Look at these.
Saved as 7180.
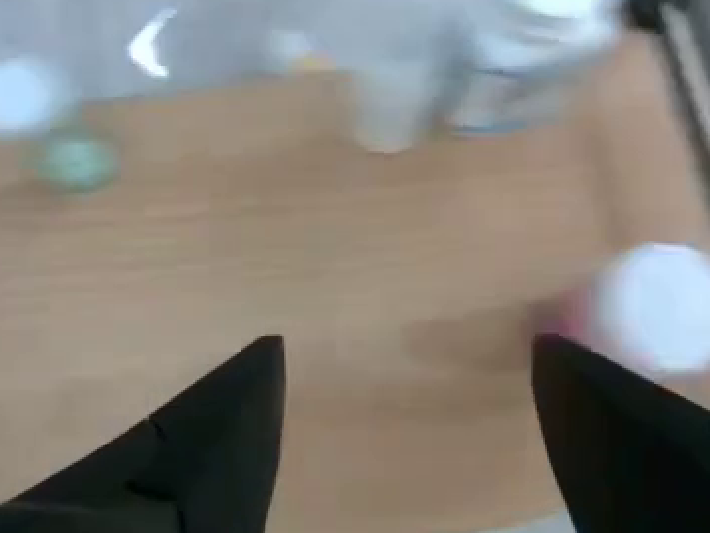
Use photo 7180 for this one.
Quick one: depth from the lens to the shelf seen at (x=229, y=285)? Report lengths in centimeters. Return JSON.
{"answer_cm": 25.5}

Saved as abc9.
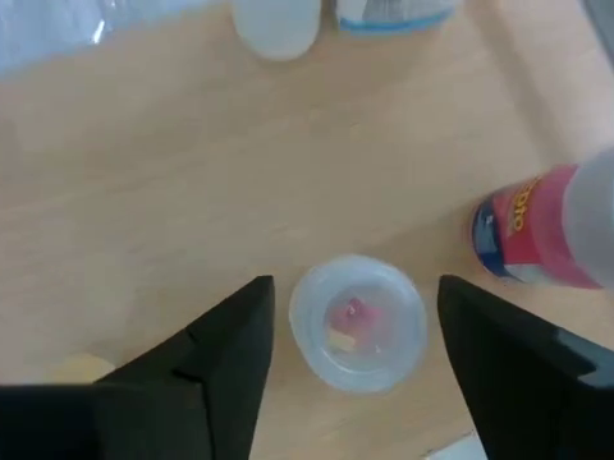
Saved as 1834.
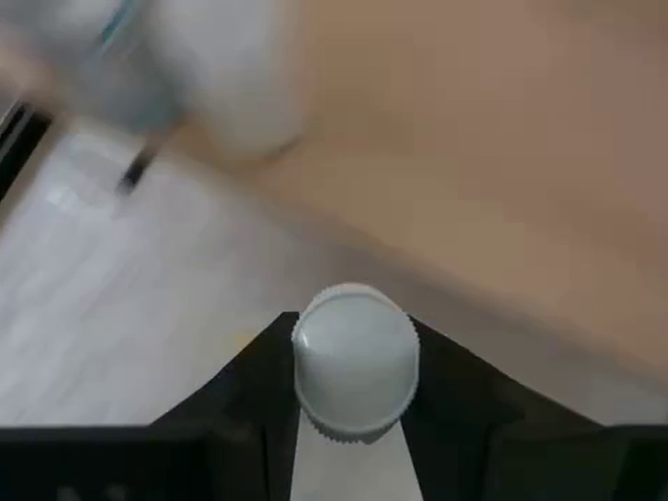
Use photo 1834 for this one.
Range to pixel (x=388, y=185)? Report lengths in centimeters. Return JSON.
{"answer_cm": 18.1}

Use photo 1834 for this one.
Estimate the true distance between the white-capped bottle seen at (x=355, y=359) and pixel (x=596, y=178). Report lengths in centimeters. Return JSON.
{"answer_cm": 14.1}

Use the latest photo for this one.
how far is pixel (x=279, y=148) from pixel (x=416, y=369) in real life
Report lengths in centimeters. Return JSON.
{"answer_cm": 12.0}

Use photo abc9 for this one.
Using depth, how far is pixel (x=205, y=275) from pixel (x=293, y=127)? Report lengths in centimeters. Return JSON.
{"answer_cm": 6.6}

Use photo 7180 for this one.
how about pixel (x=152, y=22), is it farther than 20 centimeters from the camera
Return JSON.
{"answer": true}

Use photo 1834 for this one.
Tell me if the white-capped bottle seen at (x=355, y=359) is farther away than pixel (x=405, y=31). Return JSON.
{"answer": false}

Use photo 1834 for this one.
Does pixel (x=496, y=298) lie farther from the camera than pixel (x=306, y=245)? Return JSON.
{"answer": false}

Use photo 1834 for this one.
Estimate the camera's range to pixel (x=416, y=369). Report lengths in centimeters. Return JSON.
{"answer_cm": 8.5}

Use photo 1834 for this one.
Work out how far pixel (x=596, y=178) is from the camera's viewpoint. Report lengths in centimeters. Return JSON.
{"answer_cm": 17.8}

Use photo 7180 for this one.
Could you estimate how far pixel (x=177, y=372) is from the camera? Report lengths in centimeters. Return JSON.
{"answer_cm": 24.6}

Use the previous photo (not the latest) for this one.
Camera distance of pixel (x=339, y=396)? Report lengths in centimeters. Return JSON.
{"answer_cm": 15.3}

